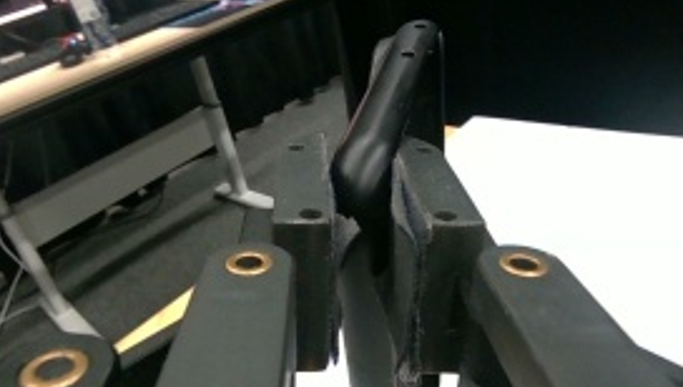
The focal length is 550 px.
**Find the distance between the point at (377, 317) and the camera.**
115 millimeters.

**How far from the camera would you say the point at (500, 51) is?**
1378 millimeters.

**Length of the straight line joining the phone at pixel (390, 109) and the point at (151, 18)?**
1583 millimeters.

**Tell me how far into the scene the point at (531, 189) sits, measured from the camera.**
575 millimeters.

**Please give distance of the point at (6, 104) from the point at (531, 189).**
1019 millimeters.

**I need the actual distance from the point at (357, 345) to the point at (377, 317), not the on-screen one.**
9 millimeters.

